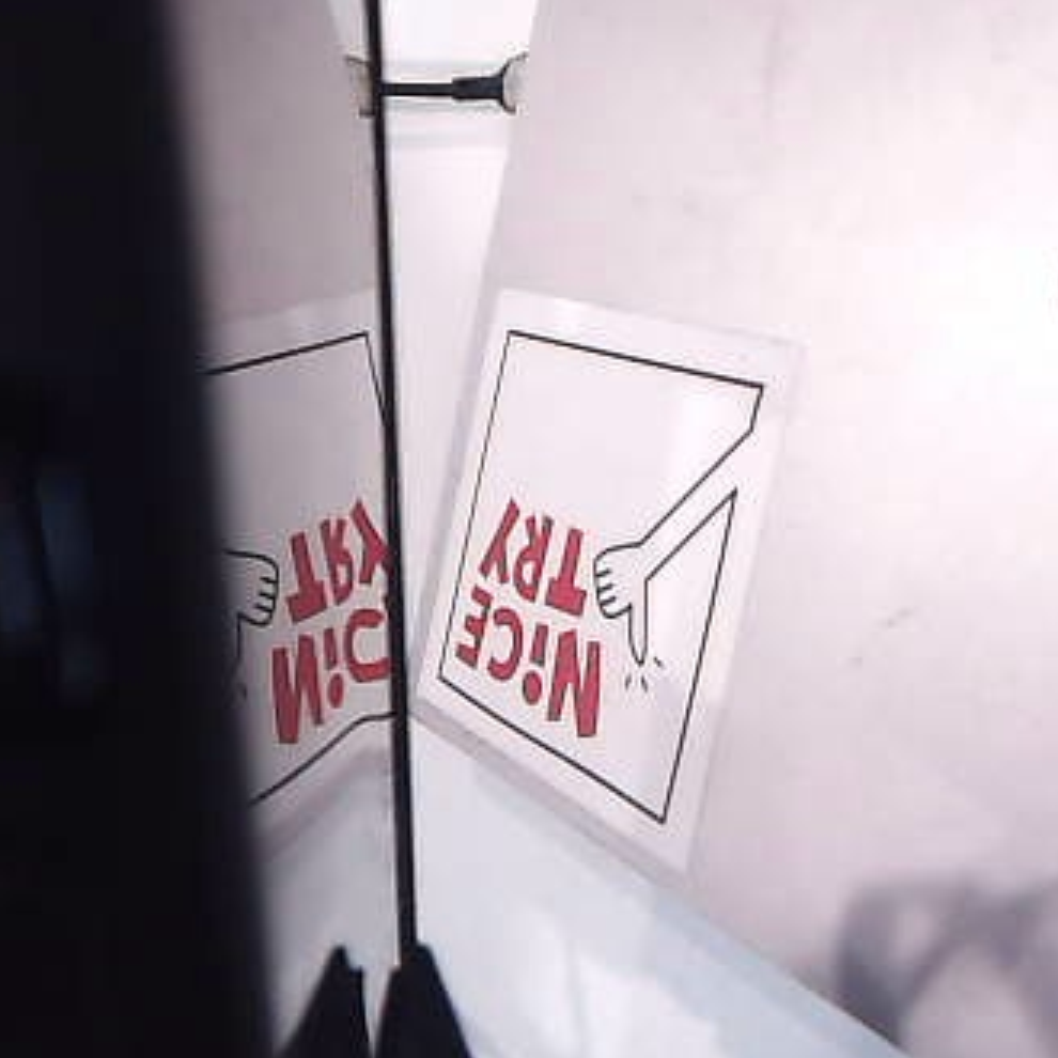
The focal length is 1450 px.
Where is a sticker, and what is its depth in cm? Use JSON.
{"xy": [626, 434], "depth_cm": 26.9}
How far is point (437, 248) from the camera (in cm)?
37.3
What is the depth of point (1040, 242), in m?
0.200
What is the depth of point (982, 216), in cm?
20.9
